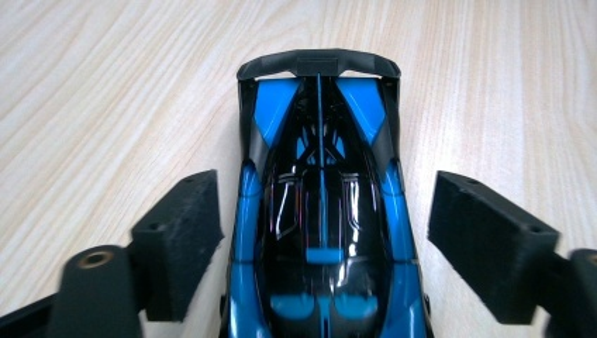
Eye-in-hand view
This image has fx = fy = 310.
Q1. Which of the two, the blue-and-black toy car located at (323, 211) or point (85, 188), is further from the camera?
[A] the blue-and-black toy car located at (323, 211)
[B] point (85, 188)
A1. [B]

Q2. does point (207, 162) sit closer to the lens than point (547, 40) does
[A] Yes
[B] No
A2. [A]

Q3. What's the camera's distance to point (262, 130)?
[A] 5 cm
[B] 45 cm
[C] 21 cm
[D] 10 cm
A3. [D]

